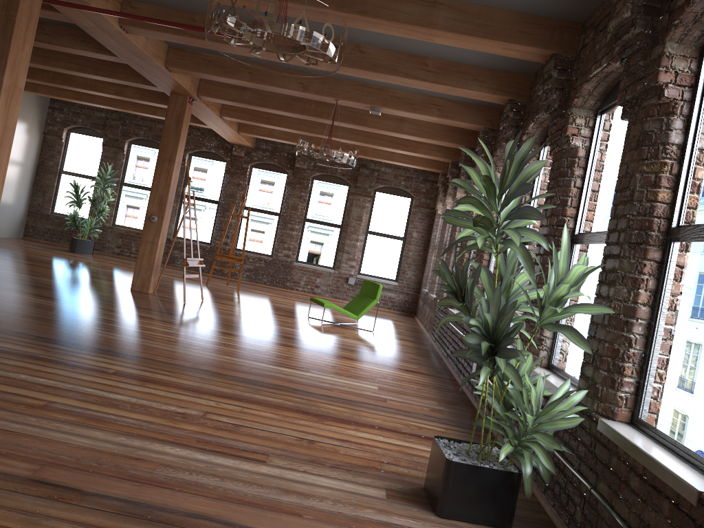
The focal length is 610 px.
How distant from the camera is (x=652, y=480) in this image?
256 cm

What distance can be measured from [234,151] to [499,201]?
11372 millimetres

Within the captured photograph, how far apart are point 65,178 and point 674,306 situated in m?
14.3

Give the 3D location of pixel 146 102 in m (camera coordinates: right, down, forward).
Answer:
(-3.68, -2.39, 10.92)

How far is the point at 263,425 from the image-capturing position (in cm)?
416

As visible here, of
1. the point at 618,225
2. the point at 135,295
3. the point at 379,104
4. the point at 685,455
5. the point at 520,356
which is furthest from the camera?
the point at 135,295

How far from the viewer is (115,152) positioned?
14237 millimetres

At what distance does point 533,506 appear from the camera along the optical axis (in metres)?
3.64

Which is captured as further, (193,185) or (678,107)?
(193,185)

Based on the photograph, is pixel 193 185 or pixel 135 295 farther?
pixel 193 185

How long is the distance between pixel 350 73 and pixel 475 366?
3.34 metres

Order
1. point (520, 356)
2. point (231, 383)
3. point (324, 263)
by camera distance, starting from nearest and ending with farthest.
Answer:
1. point (520, 356)
2. point (231, 383)
3. point (324, 263)

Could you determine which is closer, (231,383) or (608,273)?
(608,273)

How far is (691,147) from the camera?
3.15 metres

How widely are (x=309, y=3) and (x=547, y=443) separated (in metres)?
2.57

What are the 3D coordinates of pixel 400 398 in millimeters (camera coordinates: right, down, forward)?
(455, 1528, 5723)

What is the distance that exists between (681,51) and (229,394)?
12.5ft

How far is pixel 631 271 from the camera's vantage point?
3240 mm

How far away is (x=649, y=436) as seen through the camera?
293 cm

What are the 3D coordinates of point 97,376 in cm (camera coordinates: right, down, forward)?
(-189, 105, 453)

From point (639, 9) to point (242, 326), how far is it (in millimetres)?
6032

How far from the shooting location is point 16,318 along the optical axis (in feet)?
19.3

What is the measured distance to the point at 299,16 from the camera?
10.3 ft
